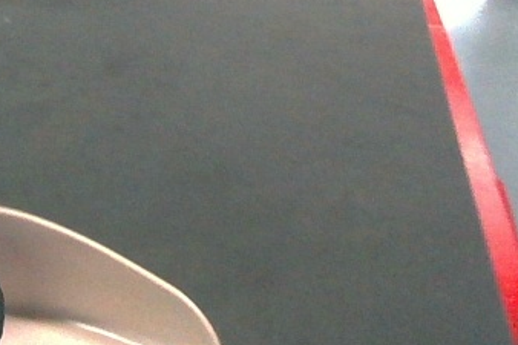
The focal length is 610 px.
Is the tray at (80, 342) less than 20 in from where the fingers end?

Yes

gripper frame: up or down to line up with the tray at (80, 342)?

Down

